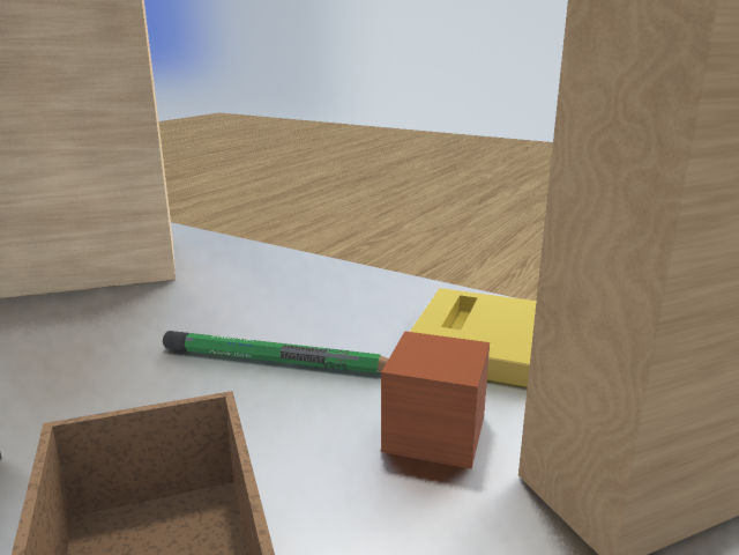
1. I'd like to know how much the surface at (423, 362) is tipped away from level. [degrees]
0 deg.
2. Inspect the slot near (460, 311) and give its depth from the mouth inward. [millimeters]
7mm.
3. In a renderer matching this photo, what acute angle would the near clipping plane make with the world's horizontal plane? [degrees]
68 deg.
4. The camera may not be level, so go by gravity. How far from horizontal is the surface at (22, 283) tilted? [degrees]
90 deg.
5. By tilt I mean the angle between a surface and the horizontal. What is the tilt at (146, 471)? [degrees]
90 deg.
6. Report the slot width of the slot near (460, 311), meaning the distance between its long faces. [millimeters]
8mm.
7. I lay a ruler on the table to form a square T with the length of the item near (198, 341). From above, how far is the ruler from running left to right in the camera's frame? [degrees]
77 deg.
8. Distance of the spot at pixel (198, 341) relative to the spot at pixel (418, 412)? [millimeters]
109mm.
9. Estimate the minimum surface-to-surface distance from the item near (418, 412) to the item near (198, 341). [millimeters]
18mm.
